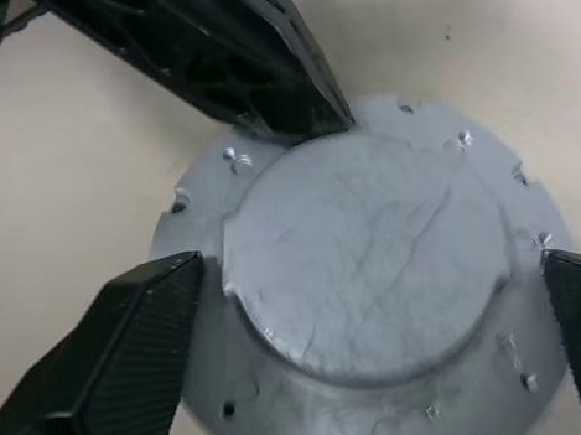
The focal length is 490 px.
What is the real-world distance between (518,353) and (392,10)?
0.14m

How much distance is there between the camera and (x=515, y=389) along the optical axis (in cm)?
8.7

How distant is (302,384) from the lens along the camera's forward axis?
8.9 centimetres

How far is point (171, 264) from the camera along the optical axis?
0.284ft

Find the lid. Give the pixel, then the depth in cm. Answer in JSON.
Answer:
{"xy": [367, 239], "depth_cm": 9.8}

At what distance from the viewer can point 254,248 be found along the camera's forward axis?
9.9cm

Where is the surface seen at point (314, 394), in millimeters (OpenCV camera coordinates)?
(4, 32, 88)

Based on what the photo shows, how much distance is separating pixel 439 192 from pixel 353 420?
0.161 feet

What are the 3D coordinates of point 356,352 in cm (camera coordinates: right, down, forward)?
(1.2, 2.4, 8.8)

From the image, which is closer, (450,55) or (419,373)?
(419,373)

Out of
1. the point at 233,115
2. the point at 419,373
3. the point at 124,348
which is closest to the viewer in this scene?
the point at 124,348

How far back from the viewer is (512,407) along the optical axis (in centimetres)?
8.6

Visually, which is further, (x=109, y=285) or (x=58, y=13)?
(x=58, y=13)

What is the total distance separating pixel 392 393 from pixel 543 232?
4.8cm

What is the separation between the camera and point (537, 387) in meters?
0.09

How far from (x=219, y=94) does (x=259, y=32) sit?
2.0 cm

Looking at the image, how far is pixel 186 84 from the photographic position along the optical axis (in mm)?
109

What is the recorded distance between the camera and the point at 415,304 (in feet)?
0.30
